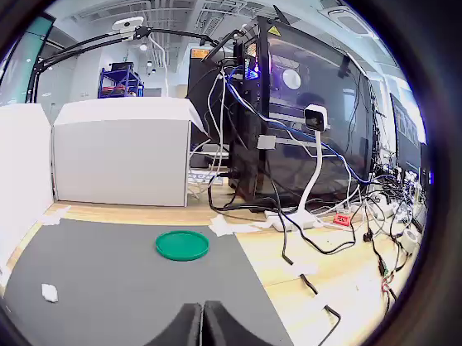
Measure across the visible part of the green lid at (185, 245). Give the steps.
True size ≈ 8.5 cm
Edges: (156, 245), (209, 245)
Size in pixels = 209 - 156 = 53 px
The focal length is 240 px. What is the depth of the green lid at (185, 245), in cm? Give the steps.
Depth = focal length * true size / size in pixels = 240 * 8.5 / 53 = 38.5 cm
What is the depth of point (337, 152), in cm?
52.5
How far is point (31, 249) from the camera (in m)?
0.27
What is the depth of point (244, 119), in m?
0.55
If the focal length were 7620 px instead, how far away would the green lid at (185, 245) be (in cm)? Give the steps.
Depth = focal length * true size / size in pixels = 7620 * 8.5 / 53 = 1222.1 cm
